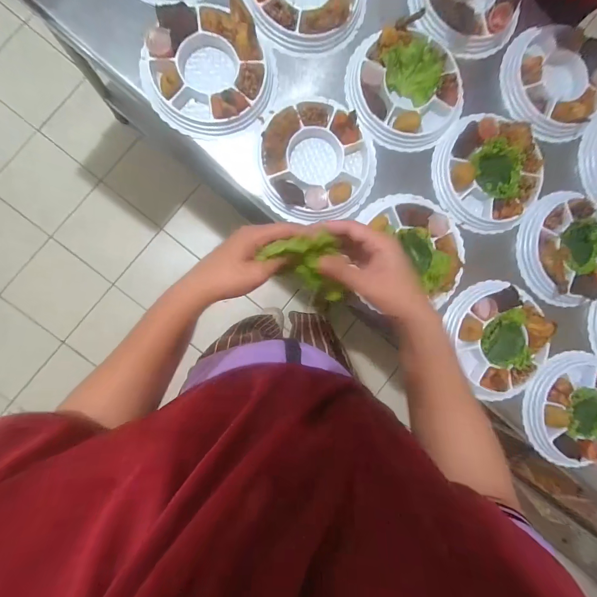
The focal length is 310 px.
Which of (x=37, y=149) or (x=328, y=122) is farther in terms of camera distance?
(x=37, y=149)

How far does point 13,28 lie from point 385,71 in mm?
1706

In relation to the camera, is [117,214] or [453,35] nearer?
[453,35]

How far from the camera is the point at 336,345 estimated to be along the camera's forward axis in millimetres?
691

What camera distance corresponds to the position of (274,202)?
0.555 m

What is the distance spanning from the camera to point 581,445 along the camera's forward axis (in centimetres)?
62.7

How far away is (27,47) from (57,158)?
23.70 inches

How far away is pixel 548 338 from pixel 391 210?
15.31 inches

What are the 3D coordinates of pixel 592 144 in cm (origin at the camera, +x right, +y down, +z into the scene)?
(59.6, -31.3, 63.5)

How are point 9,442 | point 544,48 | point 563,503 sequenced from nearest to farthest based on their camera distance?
point 9,442 < point 544,48 < point 563,503

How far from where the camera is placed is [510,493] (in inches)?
12.12

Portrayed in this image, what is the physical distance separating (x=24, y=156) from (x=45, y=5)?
990 mm

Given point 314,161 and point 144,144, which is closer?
point 314,161

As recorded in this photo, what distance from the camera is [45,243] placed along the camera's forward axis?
1315mm

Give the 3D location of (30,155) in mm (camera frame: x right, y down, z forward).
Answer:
(-1066, -571, 1249)

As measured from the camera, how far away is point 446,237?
59.2 cm

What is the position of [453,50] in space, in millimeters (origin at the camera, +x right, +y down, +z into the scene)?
(294, -469, 593)

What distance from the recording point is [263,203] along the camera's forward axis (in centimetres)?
56.8

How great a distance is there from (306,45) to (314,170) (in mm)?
220

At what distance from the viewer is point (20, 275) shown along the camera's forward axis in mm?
1317

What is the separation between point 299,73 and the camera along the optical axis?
0.582m

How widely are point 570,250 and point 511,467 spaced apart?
3.599 feet

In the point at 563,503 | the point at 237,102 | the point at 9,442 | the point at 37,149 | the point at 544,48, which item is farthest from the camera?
the point at 37,149
